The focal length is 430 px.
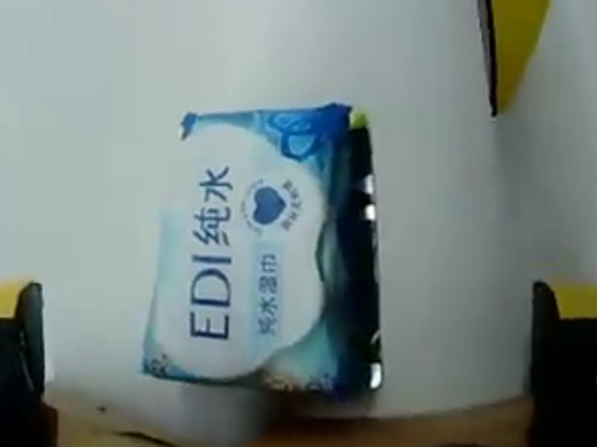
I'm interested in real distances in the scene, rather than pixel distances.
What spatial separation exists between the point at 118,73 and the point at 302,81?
14.3 cm

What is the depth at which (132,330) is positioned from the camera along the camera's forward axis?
240 mm

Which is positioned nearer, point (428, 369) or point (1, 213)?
point (428, 369)

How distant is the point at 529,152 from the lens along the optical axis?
0.23m

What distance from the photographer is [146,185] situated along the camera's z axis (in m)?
0.26

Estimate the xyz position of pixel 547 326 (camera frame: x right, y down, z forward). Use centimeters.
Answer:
(6.2, 3.0, 9.5)

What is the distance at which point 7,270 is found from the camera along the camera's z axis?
0.856ft

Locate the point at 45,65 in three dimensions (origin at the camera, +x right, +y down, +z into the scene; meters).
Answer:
(-0.220, -0.123, 0.305)

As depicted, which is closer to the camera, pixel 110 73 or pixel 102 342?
pixel 102 342

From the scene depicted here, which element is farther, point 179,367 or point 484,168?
point 484,168

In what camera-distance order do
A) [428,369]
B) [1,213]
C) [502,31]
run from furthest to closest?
[1,213]
[428,369]
[502,31]

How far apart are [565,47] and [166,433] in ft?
1.18

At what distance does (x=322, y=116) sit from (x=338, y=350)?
0.355ft

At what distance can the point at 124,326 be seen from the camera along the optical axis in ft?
0.79

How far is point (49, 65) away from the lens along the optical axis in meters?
0.30

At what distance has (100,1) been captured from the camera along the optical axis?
31.6 cm

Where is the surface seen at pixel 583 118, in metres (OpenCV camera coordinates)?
(0.190, -0.056, 0.233)

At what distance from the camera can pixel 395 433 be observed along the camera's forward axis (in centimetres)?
16.8

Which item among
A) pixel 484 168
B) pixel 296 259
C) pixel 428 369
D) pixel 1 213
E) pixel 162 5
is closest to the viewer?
pixel 296 259

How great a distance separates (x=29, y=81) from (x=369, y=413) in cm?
35.7

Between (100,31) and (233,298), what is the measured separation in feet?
0.88

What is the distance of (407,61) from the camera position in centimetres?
26.0

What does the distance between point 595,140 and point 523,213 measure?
76mm
